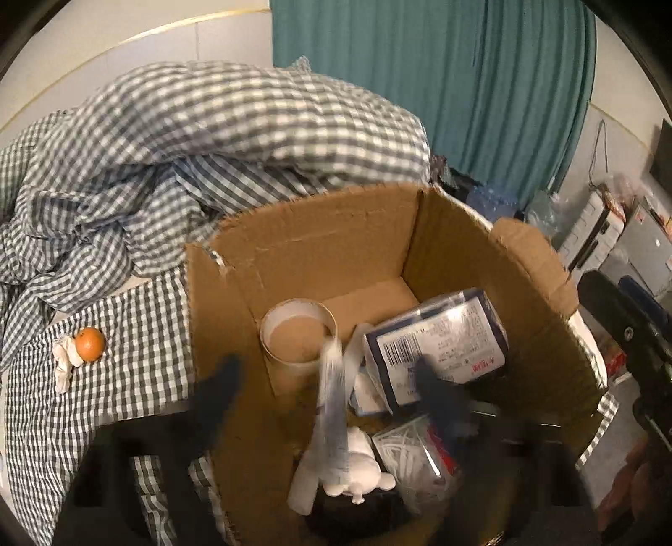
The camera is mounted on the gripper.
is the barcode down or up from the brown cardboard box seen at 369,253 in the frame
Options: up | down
down
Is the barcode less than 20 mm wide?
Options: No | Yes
No
